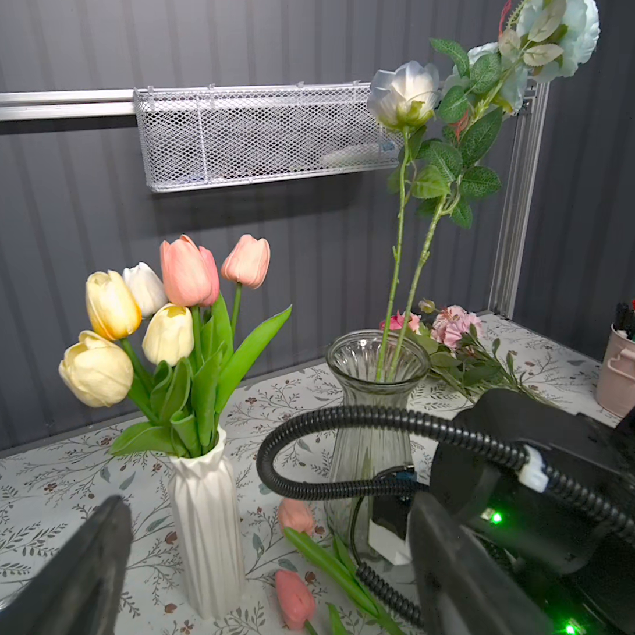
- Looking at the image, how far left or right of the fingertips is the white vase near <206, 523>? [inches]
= 2 to the left
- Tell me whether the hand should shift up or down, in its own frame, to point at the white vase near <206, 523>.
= down
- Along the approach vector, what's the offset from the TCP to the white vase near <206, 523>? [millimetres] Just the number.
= 155
